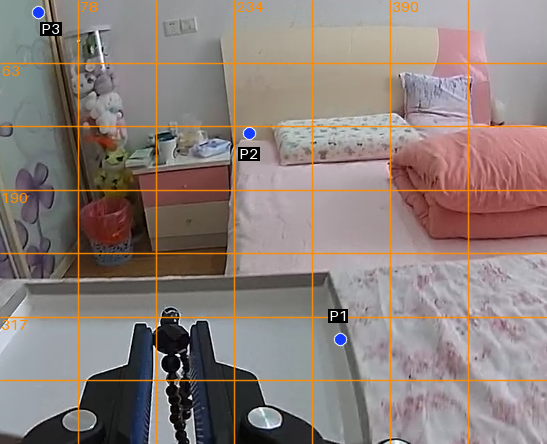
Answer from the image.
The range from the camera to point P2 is 7.2 feet.
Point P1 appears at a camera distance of 1.1 feet.
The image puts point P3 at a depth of 5.9 feet.
